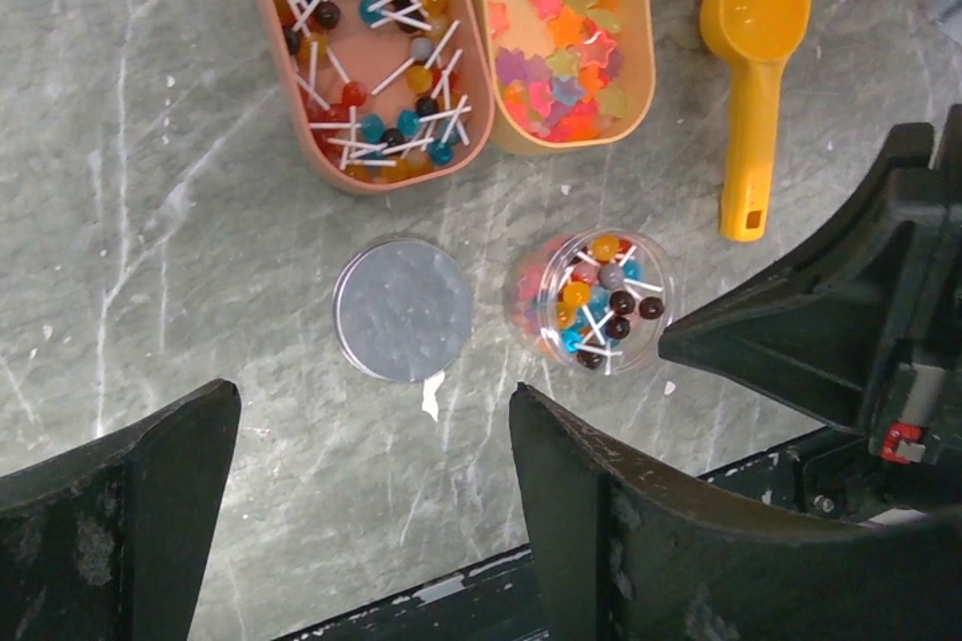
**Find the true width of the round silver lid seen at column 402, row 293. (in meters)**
0.082 meters or so.

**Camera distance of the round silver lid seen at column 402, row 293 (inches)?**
The camera is 13.1 inches from the round silver lid seen at column 402, row 293.

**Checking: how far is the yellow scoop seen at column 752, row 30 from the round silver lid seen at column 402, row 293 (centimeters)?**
I get 26.7 centimeters.

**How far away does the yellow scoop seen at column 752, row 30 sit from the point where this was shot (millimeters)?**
Looks like 347 millimeters.

